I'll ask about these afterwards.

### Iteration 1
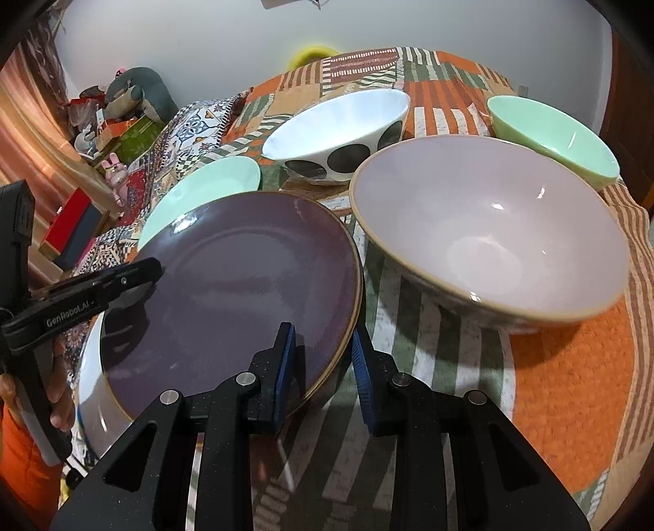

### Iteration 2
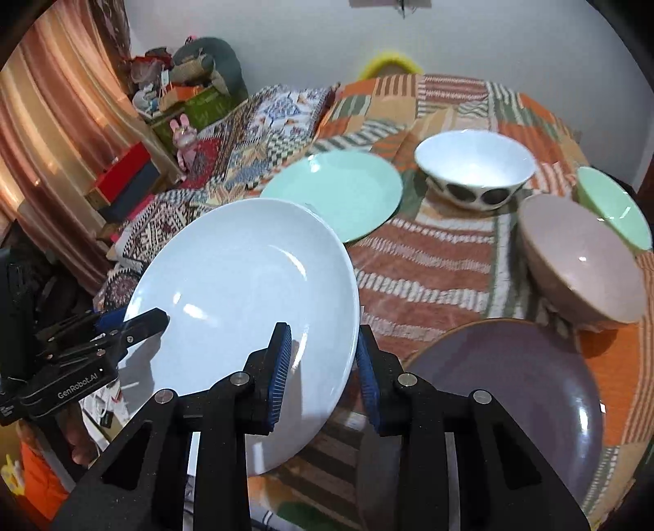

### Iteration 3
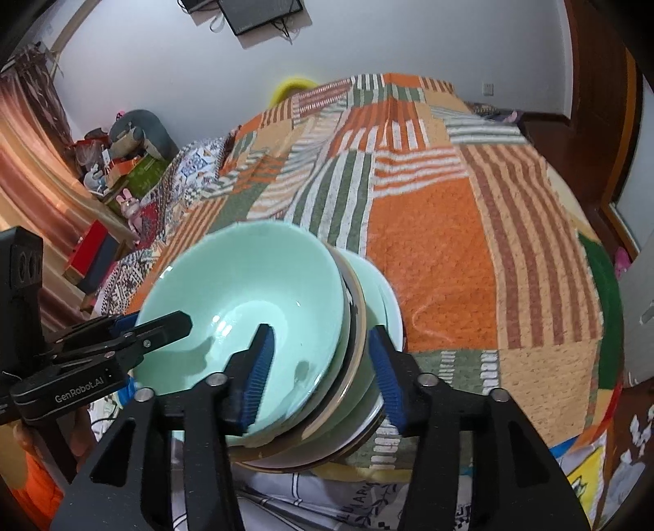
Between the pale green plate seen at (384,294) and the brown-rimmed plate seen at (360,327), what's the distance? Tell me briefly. Roughly 0.060 m in a straight line.
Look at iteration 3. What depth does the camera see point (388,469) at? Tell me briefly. Roughly 0.119 m from the viewpoint.
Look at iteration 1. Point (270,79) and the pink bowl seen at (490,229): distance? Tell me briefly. Just about 0.722 m.
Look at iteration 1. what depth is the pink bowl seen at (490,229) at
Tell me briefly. Close to 0.132 m.
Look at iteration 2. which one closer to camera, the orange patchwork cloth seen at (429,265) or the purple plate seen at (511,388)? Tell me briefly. The purple plate.
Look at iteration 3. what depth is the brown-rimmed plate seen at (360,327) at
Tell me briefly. 0.117 m from the camera.
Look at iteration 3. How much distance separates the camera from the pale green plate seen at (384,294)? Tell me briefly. I'd say 0.170 m.
